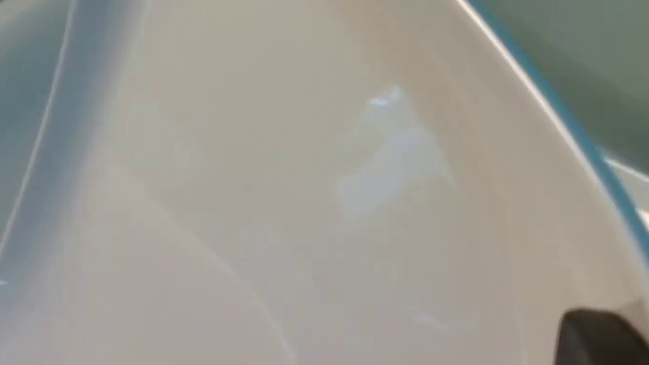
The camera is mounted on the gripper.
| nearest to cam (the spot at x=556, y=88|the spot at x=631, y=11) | the spot at x=631, y=11 |
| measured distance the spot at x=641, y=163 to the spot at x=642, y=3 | 9.8 cm |
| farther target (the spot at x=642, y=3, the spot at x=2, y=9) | the spot at x=2, y=9 |
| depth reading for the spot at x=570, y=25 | 41.6 cm |
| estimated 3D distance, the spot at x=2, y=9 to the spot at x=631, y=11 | 29.8 cm |
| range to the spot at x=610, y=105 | 43.0 cm |
